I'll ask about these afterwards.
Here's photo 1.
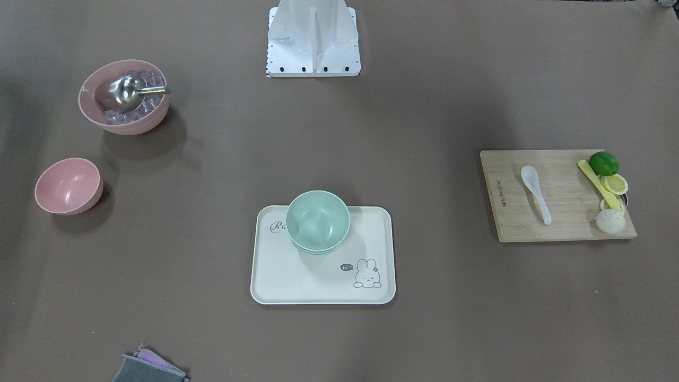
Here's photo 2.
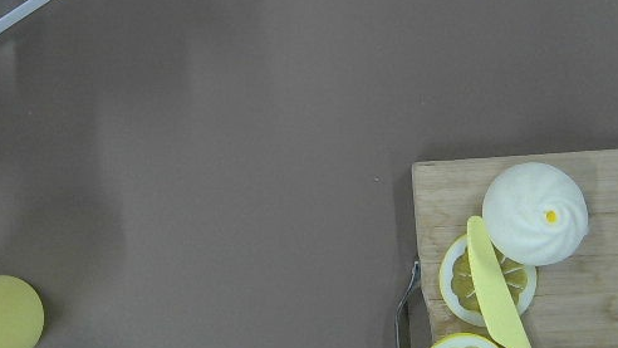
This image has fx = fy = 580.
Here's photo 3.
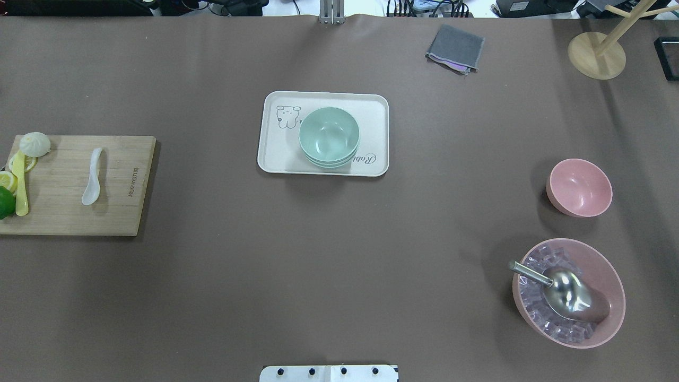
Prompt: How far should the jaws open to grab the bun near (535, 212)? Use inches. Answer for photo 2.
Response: About 2.2 inches

